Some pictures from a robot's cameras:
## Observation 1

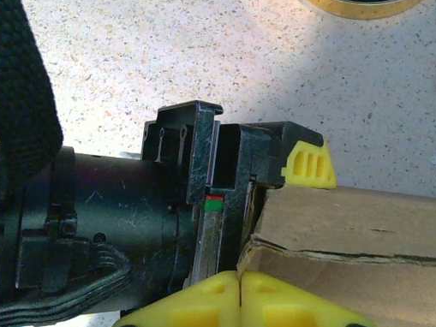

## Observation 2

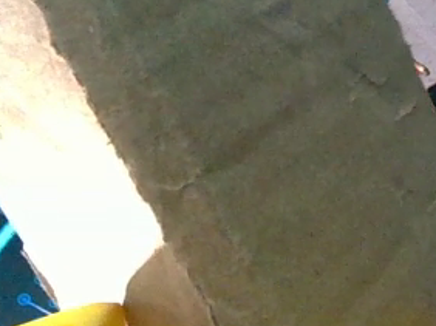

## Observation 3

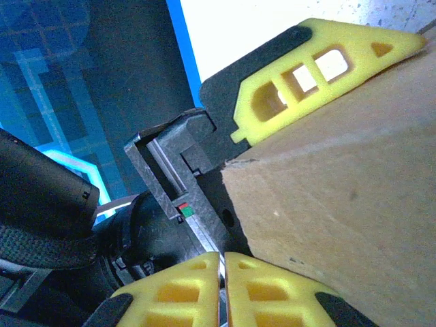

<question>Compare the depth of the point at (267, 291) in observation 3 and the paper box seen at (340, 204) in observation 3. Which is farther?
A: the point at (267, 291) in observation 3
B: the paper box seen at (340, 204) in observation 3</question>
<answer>A: the point at (267, 291) in observation 3</answer>
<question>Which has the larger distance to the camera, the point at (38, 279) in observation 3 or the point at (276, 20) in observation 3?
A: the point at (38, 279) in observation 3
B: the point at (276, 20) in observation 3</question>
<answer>B: the point at (276, 20) in observation 3</answer>
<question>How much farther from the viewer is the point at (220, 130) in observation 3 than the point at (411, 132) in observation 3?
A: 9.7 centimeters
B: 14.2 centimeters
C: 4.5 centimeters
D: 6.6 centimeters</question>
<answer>C: 4.5 centimeters</answer>
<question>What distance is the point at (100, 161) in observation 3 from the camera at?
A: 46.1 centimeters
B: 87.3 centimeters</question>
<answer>A: 46.1 centimeters</answer>
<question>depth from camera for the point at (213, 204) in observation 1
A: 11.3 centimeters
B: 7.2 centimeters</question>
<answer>A: 11.3 centimeters</answer>
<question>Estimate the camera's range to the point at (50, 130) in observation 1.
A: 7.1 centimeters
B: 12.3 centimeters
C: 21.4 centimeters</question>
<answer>A: 7.1 centimeters</answer>
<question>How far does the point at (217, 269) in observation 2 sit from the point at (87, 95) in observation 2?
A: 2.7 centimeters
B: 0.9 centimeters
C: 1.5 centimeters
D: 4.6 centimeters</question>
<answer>A: 2.7 centimeters</answer>
